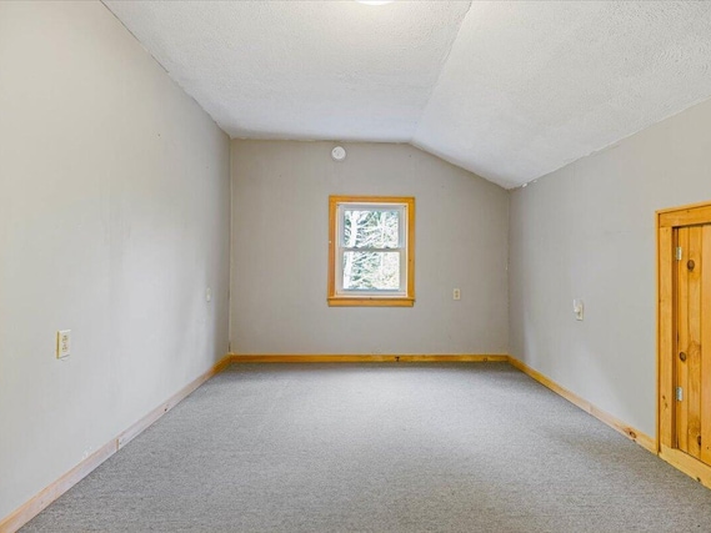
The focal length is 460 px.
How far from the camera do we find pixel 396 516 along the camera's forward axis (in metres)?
1.96

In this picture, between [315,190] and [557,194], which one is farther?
[315,190]

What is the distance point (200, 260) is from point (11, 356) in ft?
7.63

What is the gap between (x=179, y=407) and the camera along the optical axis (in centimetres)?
349

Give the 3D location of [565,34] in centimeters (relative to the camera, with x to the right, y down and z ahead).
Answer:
(106, -117, 229)

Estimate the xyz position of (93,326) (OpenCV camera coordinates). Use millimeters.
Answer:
(-1360, 311, 2390)

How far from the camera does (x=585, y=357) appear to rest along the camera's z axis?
346 cm

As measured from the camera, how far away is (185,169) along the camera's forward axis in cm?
374

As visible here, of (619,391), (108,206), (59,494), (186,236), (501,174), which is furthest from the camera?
(501,174)

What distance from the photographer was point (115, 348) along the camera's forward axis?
2621mm

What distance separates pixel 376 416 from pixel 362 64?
2466 millimetres

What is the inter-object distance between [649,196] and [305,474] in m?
2.53

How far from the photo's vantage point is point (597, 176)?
130 inches

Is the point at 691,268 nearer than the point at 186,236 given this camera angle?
Yes

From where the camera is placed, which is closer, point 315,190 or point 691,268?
point 691,268

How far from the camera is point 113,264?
258 cm

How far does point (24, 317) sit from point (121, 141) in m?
1.22

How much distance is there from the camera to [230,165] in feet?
16.9

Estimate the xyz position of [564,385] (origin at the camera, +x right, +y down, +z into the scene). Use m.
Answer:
(1.75, 0.99, 3.81)

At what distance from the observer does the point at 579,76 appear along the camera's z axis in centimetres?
258

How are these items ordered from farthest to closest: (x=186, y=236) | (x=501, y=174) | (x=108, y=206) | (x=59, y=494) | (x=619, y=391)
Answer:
(x=501, y=174) → (x=186, y=236) → (x=619, y=391) → (x=108, y=206) → (x=59, y=494)

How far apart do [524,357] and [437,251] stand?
4.79 ft

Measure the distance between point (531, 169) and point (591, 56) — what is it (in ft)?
6.37
